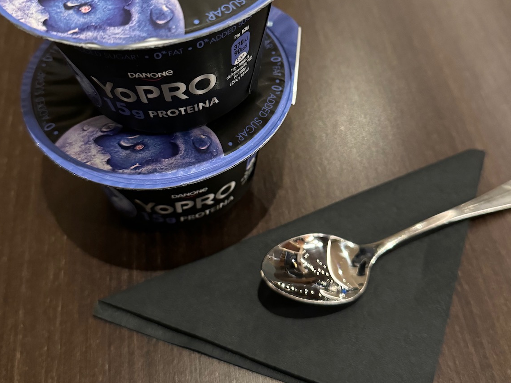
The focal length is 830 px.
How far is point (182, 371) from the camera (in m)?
0.274
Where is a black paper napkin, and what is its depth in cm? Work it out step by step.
Location: (317, 335)
Edge pixels: (99, 316), (458, 265)
Apparent span = sqrt((458 - 99)^2 + (316 - 265)^2) = 363 px
Actual span: about 12.5 cm
Depth = focal length * actual span / apparent span = 830 * 12.5 / 363 = 28.6 cm
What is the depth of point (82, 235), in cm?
30.8
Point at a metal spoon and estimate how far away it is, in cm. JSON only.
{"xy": [353, 261], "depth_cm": 29.4}
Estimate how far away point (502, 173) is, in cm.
32.7
